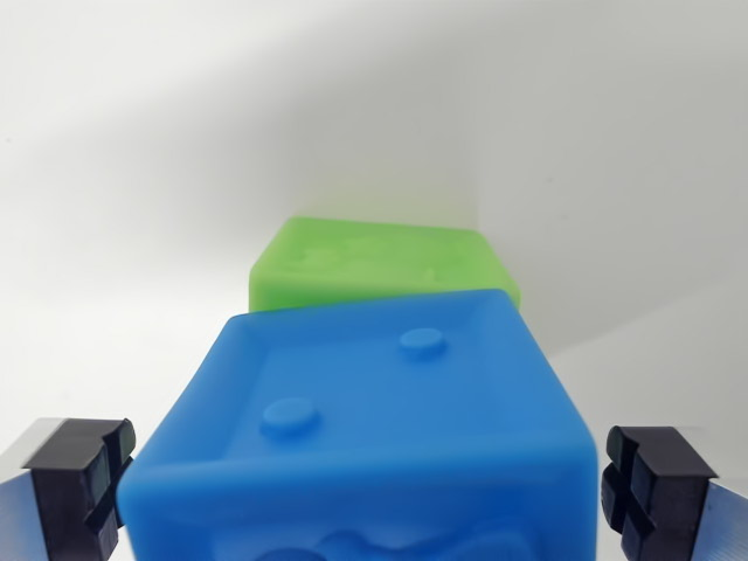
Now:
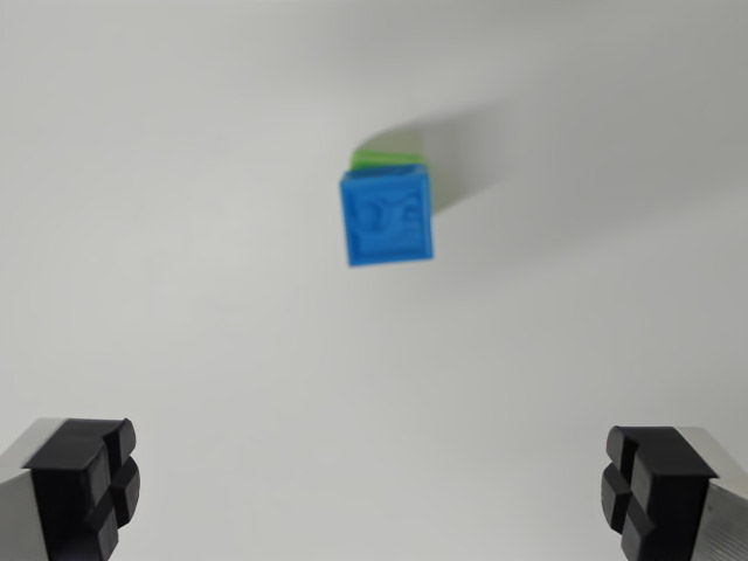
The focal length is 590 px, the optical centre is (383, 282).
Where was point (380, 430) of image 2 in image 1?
out of view
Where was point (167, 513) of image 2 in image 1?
out of view
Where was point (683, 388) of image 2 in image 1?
out of view
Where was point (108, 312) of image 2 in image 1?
out of view
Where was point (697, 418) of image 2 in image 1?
out of view
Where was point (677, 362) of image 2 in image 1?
out of view
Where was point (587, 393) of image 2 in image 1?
out of view
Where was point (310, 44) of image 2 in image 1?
out of view
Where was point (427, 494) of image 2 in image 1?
out of view
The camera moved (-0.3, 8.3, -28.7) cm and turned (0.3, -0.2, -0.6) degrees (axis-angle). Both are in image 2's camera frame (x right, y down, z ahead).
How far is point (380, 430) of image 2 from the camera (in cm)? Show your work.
Same point in image 1: out of view, so can't triangulate
Estimated depth ~ 51.9 cm
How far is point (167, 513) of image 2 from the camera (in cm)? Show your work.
Same point in image 1: out of view, so can't triangulate
Estimated depth ~ 54.7 cm
